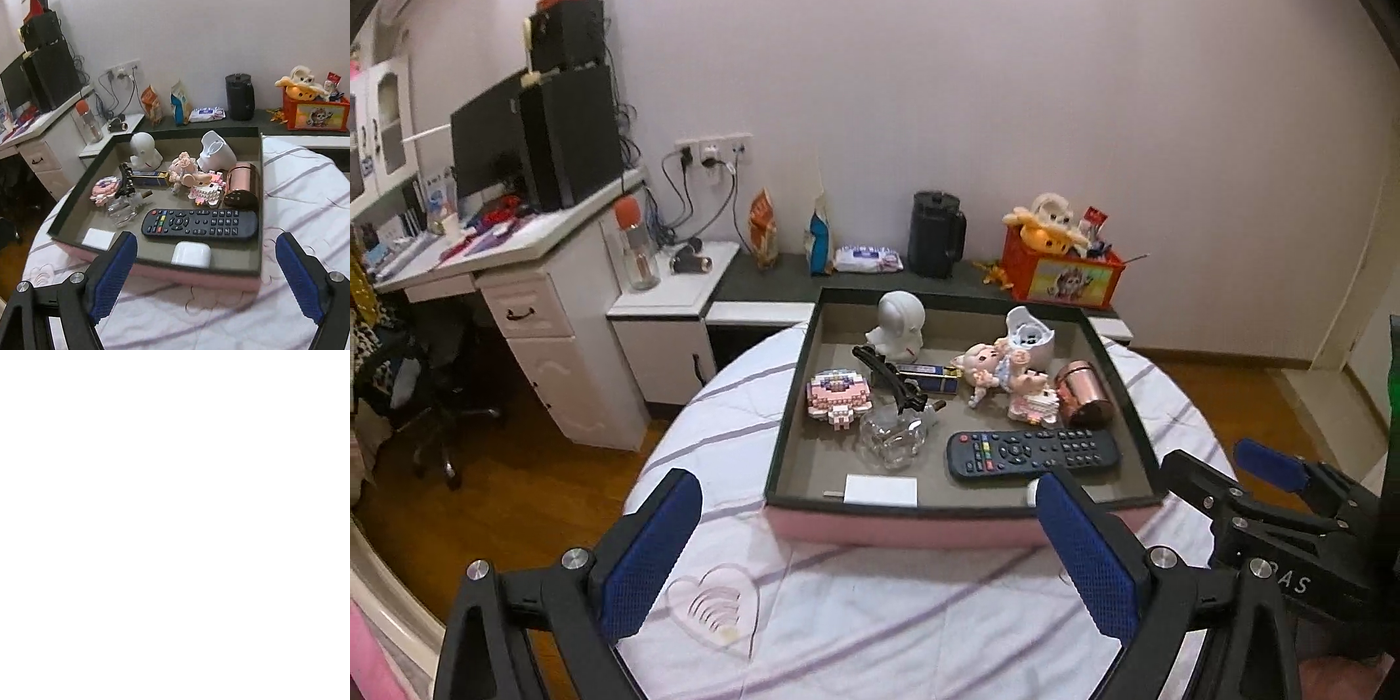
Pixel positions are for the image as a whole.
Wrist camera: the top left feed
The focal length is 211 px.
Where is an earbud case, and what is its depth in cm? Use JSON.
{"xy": [191, 253], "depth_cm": 22.1}
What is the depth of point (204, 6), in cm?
77.7
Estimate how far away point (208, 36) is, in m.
0.89
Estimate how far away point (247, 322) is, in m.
0.18
